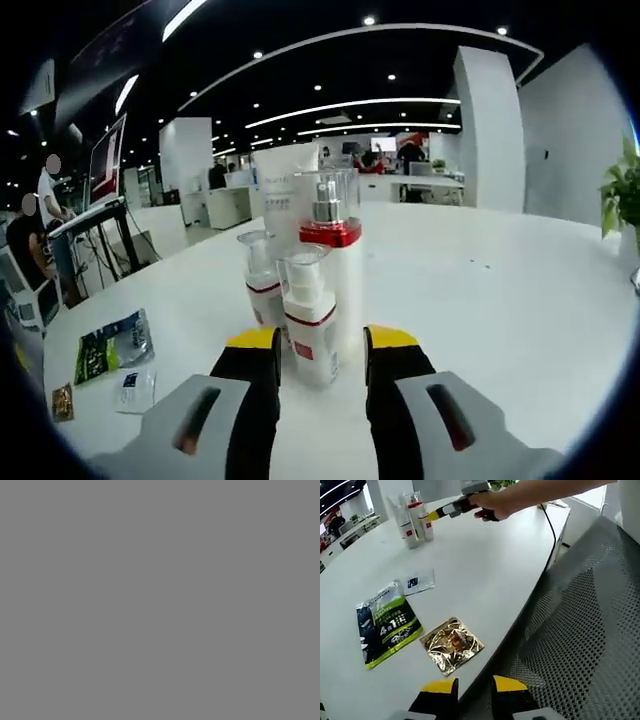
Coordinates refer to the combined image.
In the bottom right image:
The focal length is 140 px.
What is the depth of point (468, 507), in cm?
26.0
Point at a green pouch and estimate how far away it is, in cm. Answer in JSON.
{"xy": [387, 623], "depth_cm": 19.9}
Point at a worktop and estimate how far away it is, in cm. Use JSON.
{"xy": [472, 572], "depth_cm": 25.6}
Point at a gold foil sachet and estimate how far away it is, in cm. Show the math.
Location: (451, 645)
Opposite edges: (431, 658), (469, 630)
Size in the image = sqrt((469 - 431)^2 + (658 - 630)^2) = 47 px
Real size: about 6.1 cm
Depth = focal length * real size / size in the image = 140 * 6.1 / 47 = 18.2 cm
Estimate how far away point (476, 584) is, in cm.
23.6
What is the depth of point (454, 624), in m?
0.192
